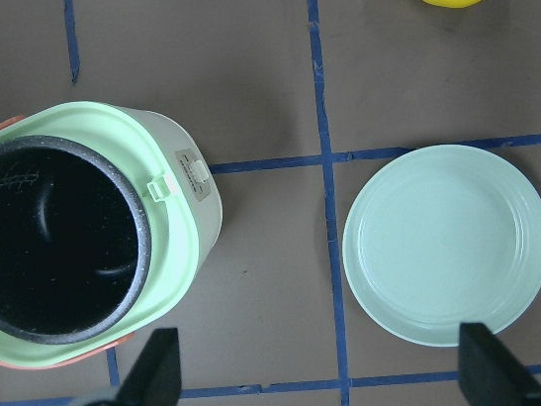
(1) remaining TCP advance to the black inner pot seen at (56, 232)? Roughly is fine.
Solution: Still 25 cm.
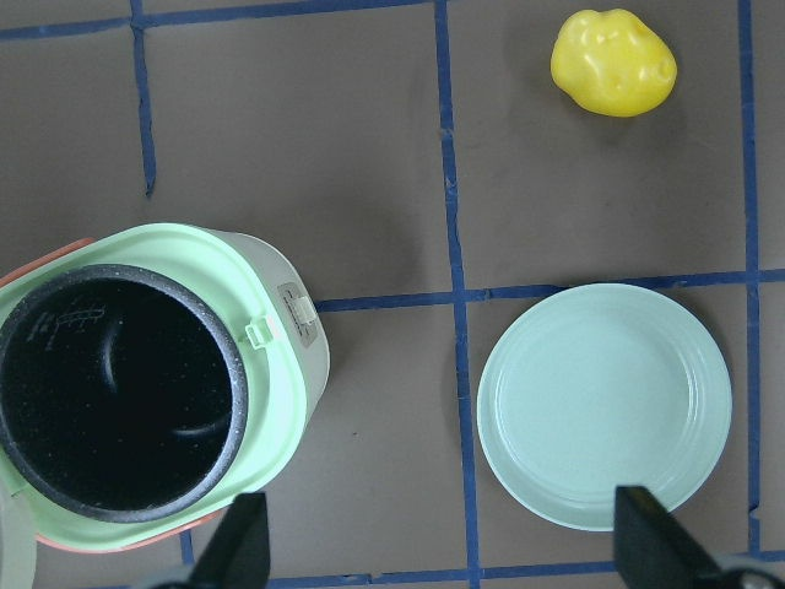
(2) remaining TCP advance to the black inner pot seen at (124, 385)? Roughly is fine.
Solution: Still 24 cm.
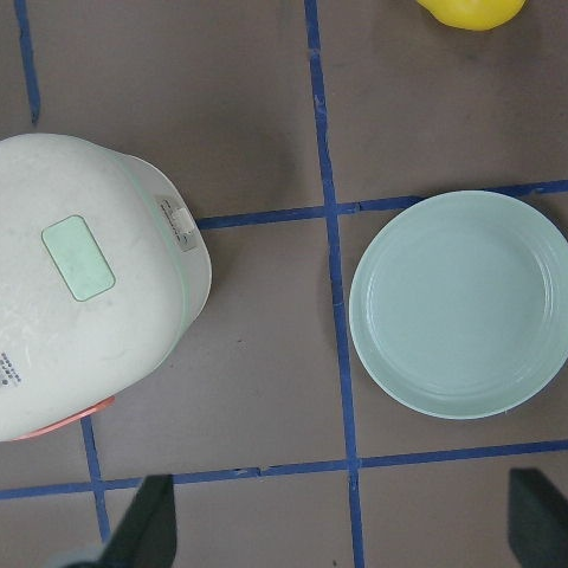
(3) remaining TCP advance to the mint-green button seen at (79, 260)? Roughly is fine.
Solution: Still 15 cm.
